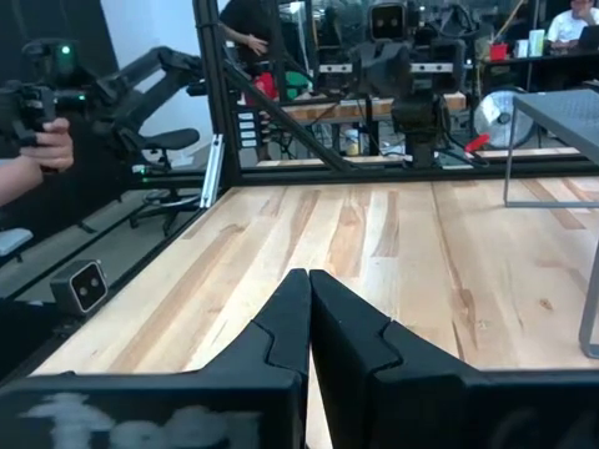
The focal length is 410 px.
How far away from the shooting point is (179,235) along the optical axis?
2.059 feet

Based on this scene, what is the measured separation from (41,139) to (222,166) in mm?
326

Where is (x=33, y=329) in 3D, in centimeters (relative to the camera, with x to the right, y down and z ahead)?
(-29.8, 11.8, 43.2)

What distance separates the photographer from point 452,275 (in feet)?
1.468

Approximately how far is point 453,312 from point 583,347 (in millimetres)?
100

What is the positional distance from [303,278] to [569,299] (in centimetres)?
39.1

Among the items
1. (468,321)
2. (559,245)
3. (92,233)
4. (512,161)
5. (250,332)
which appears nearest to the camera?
(250,332)

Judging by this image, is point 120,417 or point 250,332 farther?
point 250,332

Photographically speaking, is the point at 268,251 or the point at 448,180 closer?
the point at 268,251

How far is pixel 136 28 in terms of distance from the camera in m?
3.393

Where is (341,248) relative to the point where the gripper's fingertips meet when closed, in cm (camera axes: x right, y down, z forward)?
(4.9, 1.3, 41.7)

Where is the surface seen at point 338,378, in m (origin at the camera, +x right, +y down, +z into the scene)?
(0.007, 0.030, 0.078)

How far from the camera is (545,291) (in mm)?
405

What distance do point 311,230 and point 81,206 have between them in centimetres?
325.9

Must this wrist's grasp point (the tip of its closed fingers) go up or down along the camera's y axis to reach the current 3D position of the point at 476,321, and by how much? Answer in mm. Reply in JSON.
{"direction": "down", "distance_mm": 69}

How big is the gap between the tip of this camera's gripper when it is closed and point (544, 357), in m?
0.304

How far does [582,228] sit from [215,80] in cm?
63.4

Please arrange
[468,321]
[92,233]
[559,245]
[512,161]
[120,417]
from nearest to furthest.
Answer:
[120,417] → [468,321] → [559,245] → [512,161] → [92,233]

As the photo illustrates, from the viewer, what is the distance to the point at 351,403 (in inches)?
2.81

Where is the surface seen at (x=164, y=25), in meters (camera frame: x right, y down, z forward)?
(-1.182, -1.736, 3.450)

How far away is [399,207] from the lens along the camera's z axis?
2.080 ft

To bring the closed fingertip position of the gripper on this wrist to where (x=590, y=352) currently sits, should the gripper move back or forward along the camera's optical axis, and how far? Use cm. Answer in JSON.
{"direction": "forward", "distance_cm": 21.8}

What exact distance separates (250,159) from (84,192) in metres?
2.913

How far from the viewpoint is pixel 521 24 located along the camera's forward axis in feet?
11.955

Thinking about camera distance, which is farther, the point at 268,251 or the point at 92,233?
the point at 92,233

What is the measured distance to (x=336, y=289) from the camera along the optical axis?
0.091 metres

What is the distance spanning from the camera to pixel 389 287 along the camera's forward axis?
43.5cm
